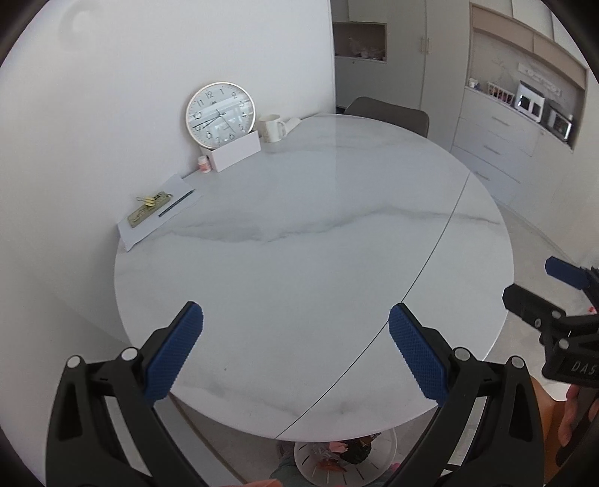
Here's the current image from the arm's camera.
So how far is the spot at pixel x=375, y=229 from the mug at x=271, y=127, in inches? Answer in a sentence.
The distance of the spot at pixel x=375, y=229 from the mug at x=271, y=127 is about 22.4 inches.

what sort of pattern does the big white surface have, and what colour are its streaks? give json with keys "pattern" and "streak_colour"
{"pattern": "marble", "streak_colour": "grey"}

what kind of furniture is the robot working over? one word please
table

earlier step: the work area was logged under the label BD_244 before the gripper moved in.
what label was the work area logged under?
the work area was logged under BD_244.

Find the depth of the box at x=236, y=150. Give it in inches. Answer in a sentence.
From where the picture was taken, the box at x=236, y=150 is about 29.1 inches away.

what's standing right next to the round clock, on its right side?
a white mug is standing just to the right of the clock.

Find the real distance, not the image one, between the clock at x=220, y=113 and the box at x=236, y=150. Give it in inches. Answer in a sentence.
The clock at x=220, y=113 and the box at x=236, y=150 sit about 6.0 inches from each other.

